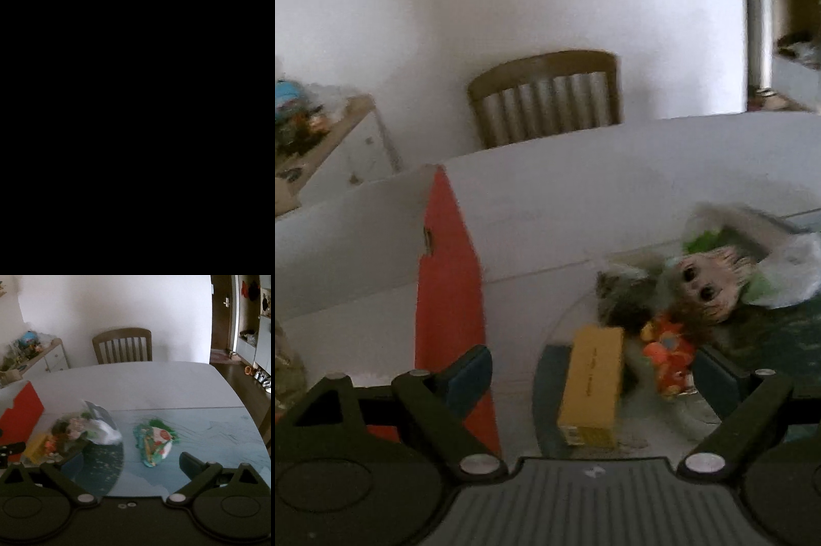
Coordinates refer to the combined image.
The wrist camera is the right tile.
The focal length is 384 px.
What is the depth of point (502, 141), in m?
1.124
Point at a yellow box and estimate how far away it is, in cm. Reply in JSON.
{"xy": [591, 387], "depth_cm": 20.8}
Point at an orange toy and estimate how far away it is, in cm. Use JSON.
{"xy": [669, 354], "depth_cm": 22.0}
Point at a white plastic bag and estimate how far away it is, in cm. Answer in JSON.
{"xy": [792, 271], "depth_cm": 24.4}
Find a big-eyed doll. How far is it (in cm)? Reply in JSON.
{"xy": [705, 282], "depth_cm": 24.9}
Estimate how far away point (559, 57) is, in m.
1.010
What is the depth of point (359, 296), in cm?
33.3
